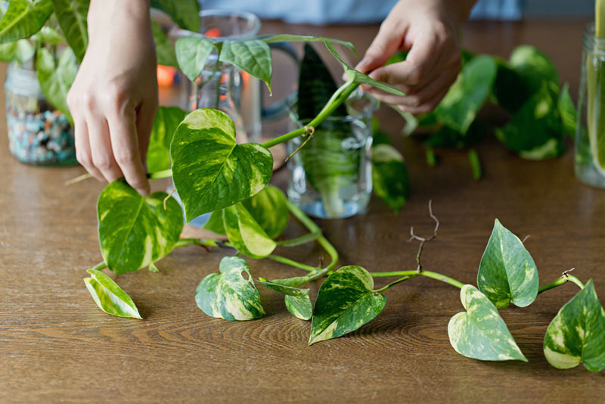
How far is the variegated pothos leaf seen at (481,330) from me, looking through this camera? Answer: Close to 31.3 inches.
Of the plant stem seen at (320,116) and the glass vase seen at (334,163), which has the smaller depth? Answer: The plant stem is closer to the camera.
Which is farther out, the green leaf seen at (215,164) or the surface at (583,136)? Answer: The surface at (583,136) is farther.
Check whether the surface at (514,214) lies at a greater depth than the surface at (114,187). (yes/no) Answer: yes
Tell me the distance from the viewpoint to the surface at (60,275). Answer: It's roughly 36.4 inches from the lens.
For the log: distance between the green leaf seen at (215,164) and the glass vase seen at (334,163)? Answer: Approximately 8.3 inches.
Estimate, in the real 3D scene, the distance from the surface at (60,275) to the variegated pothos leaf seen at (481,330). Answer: About 14.8 inches, straight-line.
